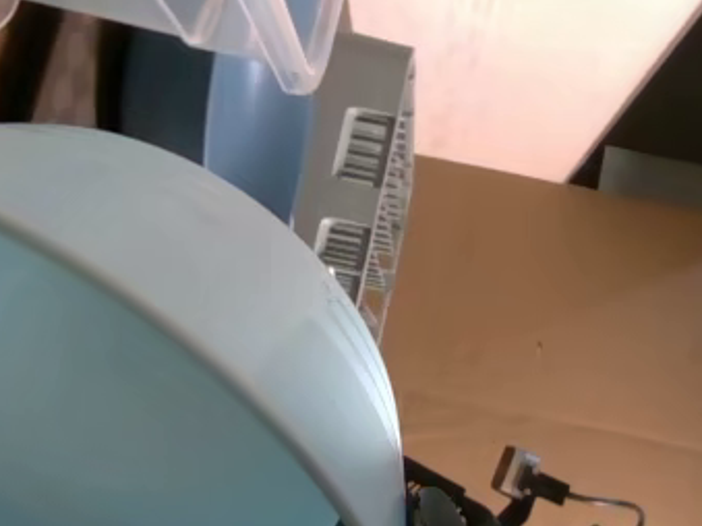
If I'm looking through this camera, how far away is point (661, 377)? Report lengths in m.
1.218 meters.
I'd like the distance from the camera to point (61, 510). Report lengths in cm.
14.0 centimeters.
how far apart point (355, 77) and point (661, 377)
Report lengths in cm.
95.0 centimeters.
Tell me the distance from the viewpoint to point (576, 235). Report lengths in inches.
48.9 inches.
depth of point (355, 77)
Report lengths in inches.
22.0 inches.
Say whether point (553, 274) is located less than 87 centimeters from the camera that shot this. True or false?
False.
